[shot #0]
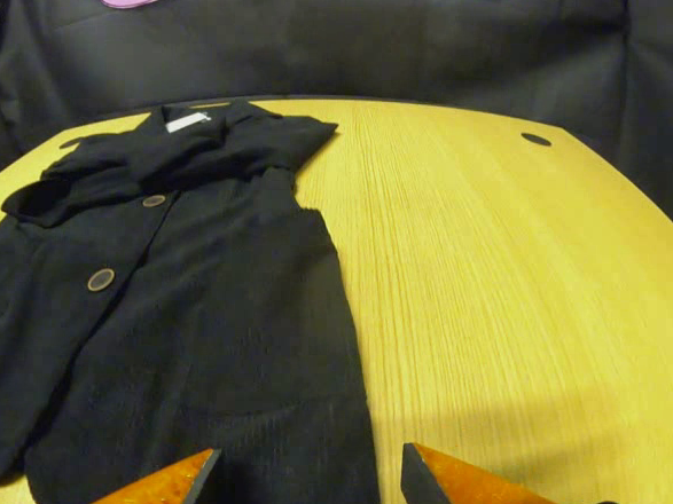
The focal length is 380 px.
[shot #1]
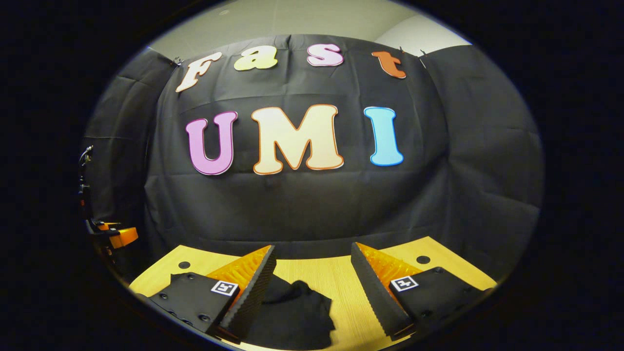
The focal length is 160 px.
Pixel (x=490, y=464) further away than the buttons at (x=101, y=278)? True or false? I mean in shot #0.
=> False.
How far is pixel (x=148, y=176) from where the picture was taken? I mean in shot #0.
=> Approx. 12.4 inches.
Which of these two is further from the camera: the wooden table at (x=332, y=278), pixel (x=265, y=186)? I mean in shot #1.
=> Pixel (x=265, y=186).
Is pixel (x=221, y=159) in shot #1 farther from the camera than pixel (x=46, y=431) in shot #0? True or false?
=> True.
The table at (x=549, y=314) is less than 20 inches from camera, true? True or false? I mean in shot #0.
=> True.
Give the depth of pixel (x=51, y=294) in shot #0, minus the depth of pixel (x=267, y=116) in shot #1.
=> -14.7 inches.
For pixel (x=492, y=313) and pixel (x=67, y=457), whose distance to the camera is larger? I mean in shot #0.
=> Pixel (x=492, y=313).
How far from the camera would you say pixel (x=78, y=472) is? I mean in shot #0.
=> Approx. 4.6 inches.
